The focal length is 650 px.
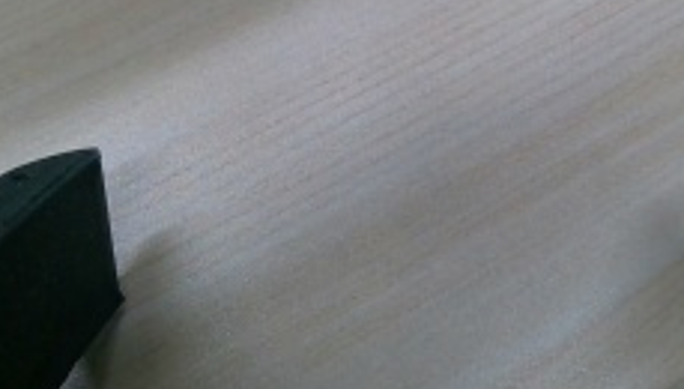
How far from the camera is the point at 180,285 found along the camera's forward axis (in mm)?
105

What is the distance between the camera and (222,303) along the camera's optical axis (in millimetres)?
104

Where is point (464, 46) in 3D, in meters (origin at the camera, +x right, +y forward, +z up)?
(0.023, 0.119, 0.028)

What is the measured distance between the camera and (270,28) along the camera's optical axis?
12.1 centimetres

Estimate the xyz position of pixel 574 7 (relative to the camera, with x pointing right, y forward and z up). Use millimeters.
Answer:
(45, 121, 36)

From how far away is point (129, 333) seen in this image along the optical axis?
0.336ft

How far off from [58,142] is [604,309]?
0.312ft

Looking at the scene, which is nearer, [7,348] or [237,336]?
[7,348]

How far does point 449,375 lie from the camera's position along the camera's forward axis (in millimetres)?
99

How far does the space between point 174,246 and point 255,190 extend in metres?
0.016

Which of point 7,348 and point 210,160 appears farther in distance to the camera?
point 210,160

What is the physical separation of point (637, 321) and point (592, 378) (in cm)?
1.2

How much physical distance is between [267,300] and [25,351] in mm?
39

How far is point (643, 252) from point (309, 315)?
5.5cm

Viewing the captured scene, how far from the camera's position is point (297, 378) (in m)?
0.099

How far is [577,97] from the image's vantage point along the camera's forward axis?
0.114m

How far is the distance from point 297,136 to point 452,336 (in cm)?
4.2

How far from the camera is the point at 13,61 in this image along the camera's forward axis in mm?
120

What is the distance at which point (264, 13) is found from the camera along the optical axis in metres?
0.122

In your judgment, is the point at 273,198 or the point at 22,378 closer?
the point at 22,378

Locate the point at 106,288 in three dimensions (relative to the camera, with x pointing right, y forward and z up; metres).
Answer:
(-0.034, 0.095, -0.013)
